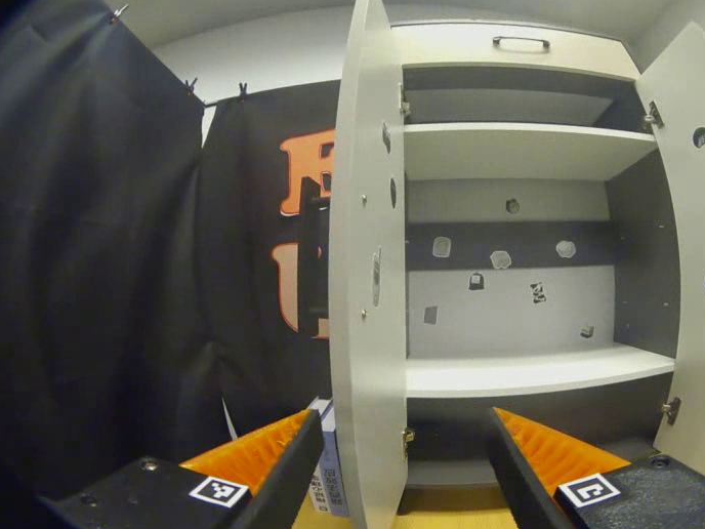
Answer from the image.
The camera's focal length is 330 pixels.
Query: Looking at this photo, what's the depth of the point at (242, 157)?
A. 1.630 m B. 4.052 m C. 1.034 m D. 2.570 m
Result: C
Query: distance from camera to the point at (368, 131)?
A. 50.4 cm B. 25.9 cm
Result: B
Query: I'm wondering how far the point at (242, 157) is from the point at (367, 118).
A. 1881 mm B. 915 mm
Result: B
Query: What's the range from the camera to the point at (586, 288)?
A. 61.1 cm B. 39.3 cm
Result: A
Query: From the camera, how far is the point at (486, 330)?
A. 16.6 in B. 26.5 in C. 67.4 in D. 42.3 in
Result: B
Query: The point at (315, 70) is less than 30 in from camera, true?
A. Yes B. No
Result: B
